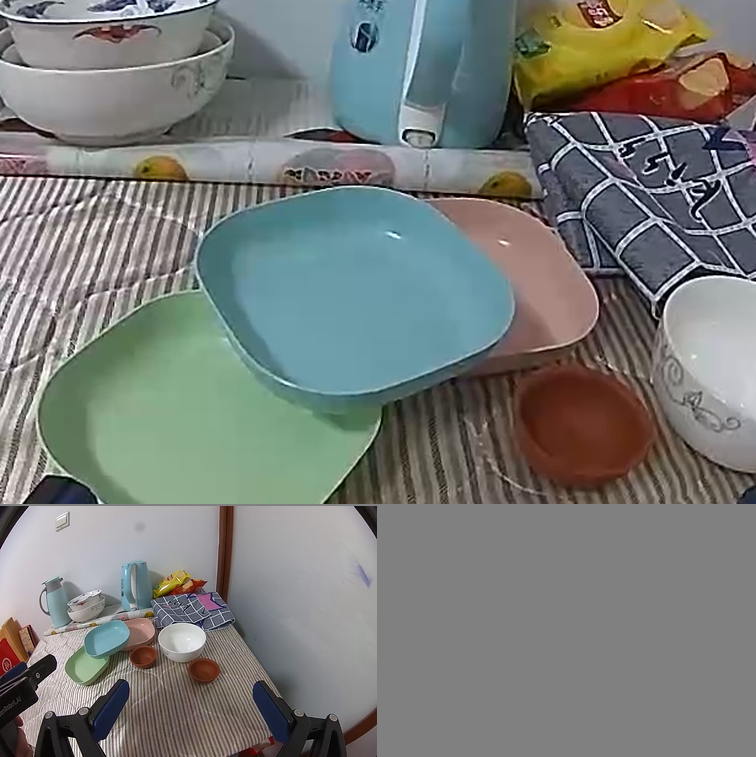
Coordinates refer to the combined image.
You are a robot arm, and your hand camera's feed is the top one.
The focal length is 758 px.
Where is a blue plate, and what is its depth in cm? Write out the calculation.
Position in the image: (353, 294)
Edge pixels: (228, 332), (487, 255)
Apparent span = sqrt((487 - 228)^2 + (332 - 255)^2) = 270 px
True span ≈ 13.9 cm
Distance from the camera = focal length * true span / apparent span = 758 * 13.9 / 270 = 39.0 cm
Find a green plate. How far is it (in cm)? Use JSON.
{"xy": [205, 429], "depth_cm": 34.6}
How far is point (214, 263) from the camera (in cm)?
37.2
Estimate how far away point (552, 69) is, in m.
0.608
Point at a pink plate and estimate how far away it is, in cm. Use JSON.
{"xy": [537, 276], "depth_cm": 46.5}
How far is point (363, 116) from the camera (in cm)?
56.8
